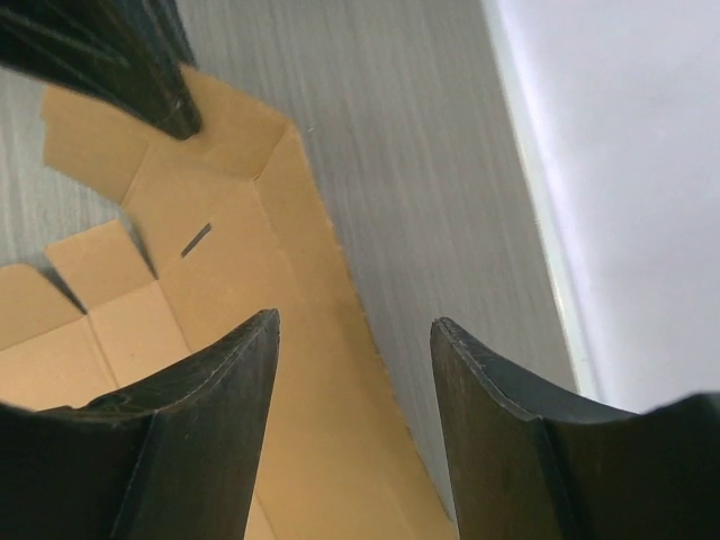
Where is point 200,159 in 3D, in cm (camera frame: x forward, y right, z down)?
(19.4, -7.1, -4.9)

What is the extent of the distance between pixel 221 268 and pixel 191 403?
0.642 feet

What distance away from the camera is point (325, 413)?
0.223 meters

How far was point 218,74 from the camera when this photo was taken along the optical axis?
0.402m

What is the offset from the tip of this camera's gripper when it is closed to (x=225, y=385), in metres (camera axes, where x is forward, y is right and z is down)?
(-0.058, -0.026, 0.006)

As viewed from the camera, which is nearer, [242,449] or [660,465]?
[660,465]

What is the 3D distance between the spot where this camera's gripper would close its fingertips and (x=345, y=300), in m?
0.032

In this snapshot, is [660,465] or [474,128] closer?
[660,465]

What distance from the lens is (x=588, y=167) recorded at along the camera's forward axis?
1.442 feet

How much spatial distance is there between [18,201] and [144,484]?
14.86 inches

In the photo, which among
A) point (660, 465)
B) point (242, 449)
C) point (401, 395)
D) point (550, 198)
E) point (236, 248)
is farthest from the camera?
point (550, 198)

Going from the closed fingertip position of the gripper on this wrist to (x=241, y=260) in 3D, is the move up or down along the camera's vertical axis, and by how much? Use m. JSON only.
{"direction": "up", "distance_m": 0.023}

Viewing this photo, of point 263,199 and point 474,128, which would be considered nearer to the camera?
point 263,199

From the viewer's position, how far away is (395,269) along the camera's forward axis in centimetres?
41.7

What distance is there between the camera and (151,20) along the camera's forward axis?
0.133 m

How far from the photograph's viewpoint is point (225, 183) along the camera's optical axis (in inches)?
8.49

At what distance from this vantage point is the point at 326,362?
20.6 centimetres

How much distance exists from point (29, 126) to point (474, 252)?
40.4 centimetres

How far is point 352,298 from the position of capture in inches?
6.96

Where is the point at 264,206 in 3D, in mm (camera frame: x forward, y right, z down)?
(201, -44, -29)

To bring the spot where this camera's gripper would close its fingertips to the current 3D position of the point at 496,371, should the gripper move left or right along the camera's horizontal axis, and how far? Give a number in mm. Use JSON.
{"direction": "right", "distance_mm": 32}

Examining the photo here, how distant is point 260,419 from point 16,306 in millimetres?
309

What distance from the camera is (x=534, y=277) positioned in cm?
45.6

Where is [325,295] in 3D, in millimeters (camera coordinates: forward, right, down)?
(189, -15, 11)

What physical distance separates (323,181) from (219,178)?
205mm

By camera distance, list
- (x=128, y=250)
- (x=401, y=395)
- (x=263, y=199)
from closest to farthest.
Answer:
(x=263, y=199) → (x=128, y=250) → (x=401, y=395)

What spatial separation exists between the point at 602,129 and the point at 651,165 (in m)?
0.063
